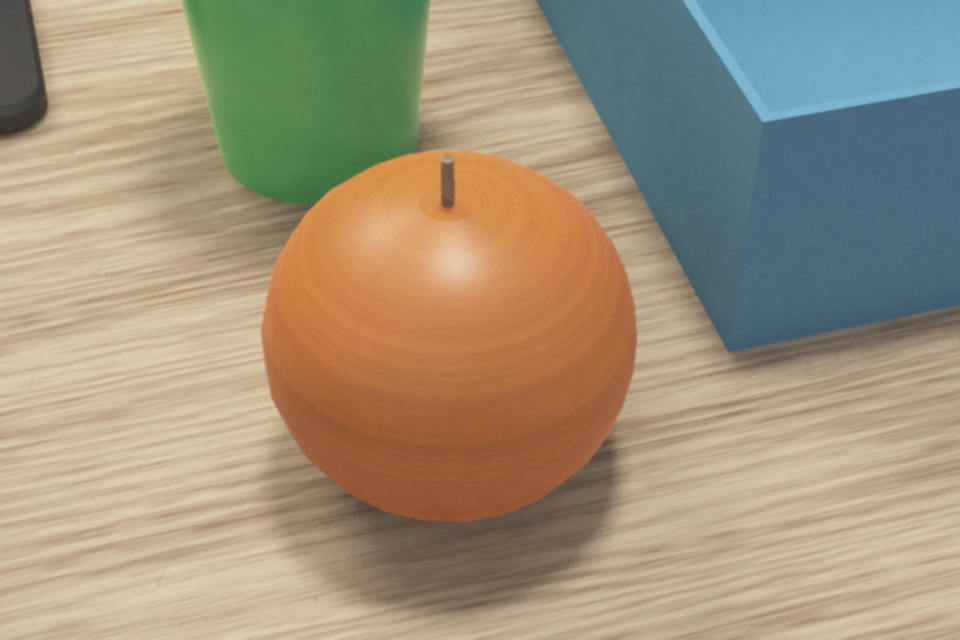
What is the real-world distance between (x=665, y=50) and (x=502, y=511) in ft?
0.378

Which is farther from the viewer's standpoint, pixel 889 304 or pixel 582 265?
pixel 889 304

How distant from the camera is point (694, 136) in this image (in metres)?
0.360

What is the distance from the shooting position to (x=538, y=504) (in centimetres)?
33.5

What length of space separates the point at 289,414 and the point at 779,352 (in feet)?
0.381

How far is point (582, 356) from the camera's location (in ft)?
0.971

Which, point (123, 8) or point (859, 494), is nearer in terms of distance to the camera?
point (859, 494)

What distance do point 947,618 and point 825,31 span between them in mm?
188

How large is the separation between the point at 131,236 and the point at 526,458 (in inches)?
5.41

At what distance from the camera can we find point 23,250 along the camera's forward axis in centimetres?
38.9

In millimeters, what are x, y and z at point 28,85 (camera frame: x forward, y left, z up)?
(421, 113, 59)

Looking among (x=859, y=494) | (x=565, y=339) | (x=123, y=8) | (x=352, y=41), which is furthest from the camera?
(x=123, y=8)

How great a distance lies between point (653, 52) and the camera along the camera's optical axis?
376 millimetres

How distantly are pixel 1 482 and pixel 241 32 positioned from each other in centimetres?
10.8

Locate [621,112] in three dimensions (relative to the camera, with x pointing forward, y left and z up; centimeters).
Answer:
(40.7, -3.4, 5.0)

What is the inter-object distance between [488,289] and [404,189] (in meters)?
0.027

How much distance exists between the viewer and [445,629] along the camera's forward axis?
31.3 centimetres

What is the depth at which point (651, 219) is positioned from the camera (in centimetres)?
39.7

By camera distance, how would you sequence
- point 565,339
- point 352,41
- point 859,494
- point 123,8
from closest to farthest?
point 565,339, point 859,494, point 352,41, point 123,8

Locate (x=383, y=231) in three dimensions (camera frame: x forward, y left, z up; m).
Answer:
(0.296, 0.017, 0.016)

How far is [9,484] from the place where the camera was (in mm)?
338

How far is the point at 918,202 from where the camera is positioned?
0.349m
